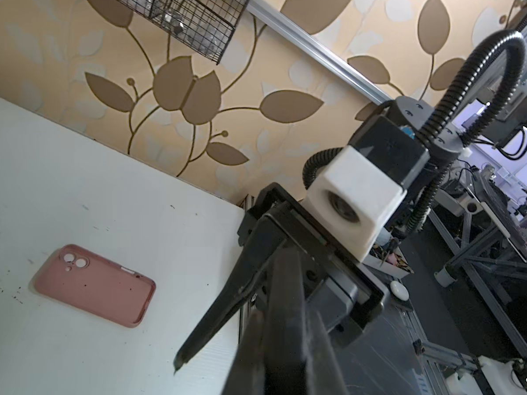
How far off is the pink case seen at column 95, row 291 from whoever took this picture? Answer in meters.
~0.433 meters.
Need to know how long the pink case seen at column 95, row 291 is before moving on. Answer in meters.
~0.157 meters.
